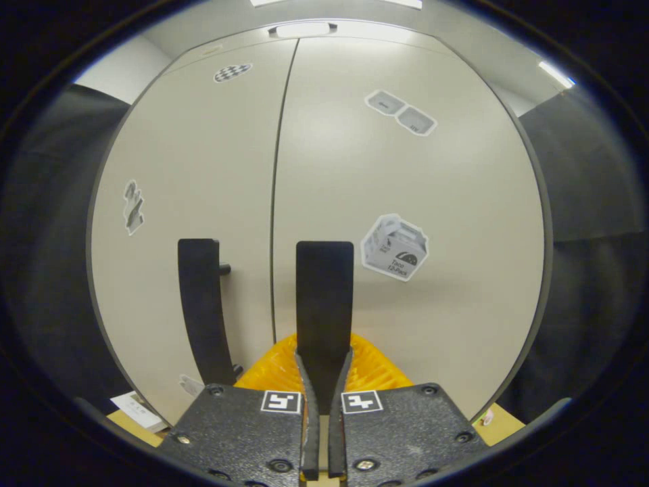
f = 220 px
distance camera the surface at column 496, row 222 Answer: 13.7 centimetres
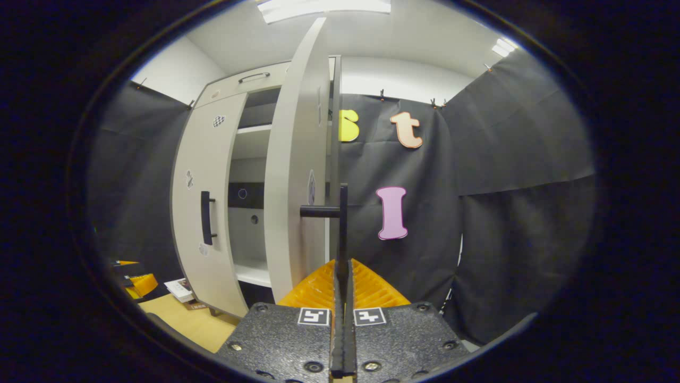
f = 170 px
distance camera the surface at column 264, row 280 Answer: 38.1 centimetres
